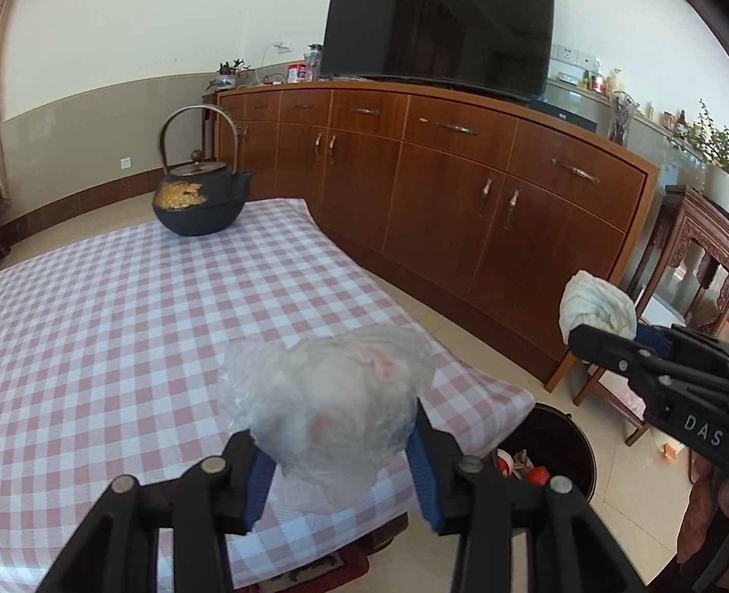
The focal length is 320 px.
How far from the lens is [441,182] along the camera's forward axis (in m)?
0.936

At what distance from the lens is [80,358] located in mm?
192

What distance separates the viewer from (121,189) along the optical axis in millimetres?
1814

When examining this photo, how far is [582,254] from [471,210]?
36.1 centimetres

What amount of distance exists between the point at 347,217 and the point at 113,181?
1.976 metres

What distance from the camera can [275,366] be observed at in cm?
8.7

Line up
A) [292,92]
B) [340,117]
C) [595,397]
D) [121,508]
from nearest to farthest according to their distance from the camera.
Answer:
[121,508] < [595,397] < [340,117] < [292,92]

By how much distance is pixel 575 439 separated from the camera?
0.462 metres

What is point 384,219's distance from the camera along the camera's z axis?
3.771ft

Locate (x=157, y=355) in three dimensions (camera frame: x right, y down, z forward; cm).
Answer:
(-17.0, 4.6, 21.7)

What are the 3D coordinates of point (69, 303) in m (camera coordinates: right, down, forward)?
(-0.341, -0.001, 0.247)

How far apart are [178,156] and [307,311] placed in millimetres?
2589

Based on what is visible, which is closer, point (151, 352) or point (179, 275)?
point (151, 352)

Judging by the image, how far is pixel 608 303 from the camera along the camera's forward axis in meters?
0.134

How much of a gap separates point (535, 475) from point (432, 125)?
3.197ft

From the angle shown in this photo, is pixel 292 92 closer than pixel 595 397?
No

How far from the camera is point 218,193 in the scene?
36.9 cm

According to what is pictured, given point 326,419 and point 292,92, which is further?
point 292,92

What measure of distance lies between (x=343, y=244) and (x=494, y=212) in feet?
2.250

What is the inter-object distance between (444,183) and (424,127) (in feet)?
0.652

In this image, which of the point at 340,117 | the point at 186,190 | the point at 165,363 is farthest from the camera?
the point at 340,117

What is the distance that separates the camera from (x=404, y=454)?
0.600 ft

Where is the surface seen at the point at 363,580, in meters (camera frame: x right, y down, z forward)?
(0.011, 0.503, 0.394)
